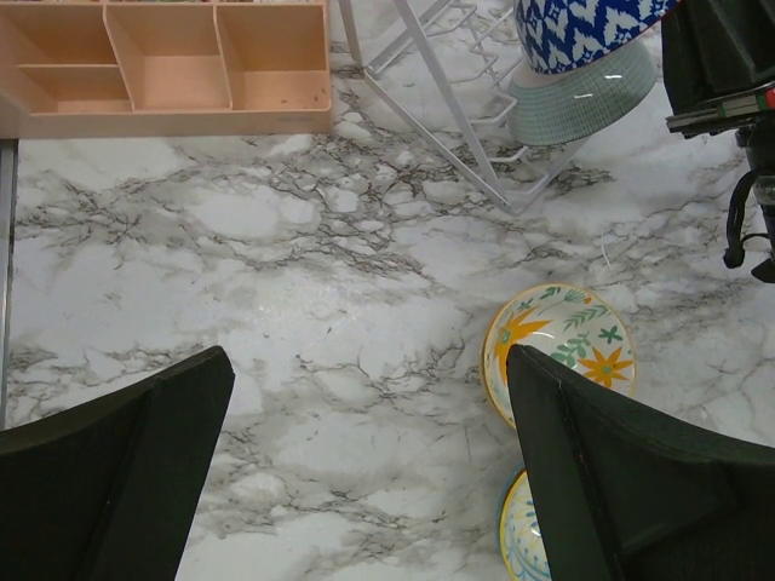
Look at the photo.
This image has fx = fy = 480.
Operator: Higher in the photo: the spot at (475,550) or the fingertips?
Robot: The fingertips.
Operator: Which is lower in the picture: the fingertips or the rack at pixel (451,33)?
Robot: The fingertips.
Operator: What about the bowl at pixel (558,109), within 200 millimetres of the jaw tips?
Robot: No.
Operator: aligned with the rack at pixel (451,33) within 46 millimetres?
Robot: No.
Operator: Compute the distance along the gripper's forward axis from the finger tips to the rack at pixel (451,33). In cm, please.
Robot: 40.9
